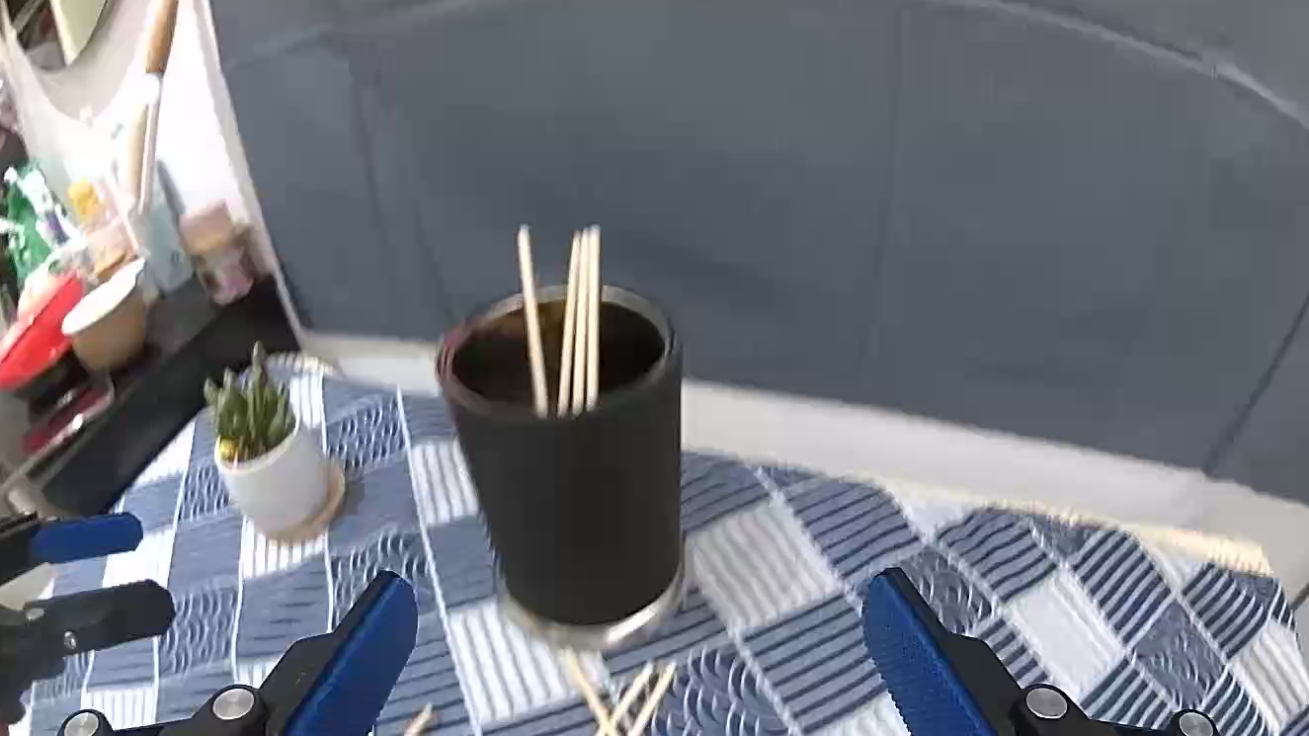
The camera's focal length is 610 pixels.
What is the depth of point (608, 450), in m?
0.239
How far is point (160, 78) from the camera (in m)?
0.383
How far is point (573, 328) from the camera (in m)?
0.295
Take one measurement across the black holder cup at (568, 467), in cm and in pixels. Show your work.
Actual size ≈ 9.6 cm
Edge pixels: (466, 470), (681, 465)
Size in pixels = √((681 − 466)² + (470 − 465)²) = 215 px
